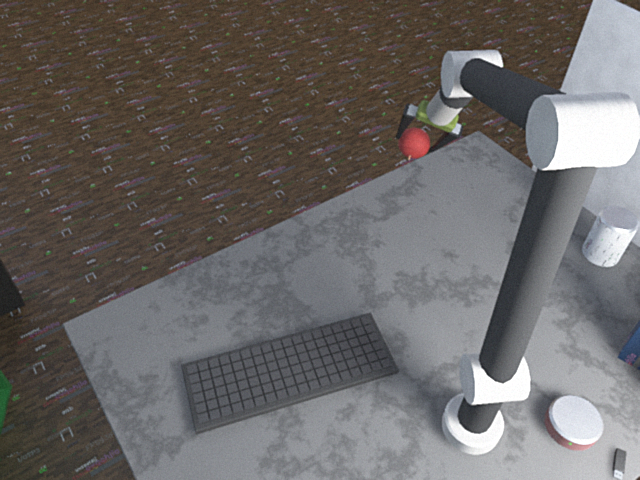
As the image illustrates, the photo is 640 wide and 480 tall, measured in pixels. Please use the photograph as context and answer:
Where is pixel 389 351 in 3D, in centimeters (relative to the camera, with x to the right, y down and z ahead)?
(12.4, 19.9, 106.7)

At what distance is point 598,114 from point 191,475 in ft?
2.494

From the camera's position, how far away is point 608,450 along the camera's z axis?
37.97 inches

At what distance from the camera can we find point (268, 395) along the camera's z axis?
100.1 centimetres

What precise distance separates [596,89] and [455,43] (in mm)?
2171

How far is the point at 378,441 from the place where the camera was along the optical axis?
0.968m

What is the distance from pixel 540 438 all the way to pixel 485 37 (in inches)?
124.68

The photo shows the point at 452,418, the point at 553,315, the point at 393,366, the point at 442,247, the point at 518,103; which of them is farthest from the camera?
the point at 442,247

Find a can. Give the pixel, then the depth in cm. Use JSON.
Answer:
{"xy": [573, 422], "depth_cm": 95.9}

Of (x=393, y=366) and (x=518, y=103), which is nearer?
(x=518, y=103)

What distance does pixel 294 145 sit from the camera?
114.57 inches

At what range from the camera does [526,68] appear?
11.228 ft

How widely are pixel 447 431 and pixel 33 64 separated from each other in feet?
10.733

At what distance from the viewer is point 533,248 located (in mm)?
663

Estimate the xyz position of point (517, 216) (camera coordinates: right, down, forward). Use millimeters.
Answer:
(437, -52, 1324)

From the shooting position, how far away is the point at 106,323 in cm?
111.2

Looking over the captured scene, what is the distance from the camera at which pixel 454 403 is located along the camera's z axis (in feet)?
3.206

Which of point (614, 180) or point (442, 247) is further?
point (614, 180)

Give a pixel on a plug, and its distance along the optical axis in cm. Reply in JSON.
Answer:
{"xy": [619, 463], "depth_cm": 94.1}
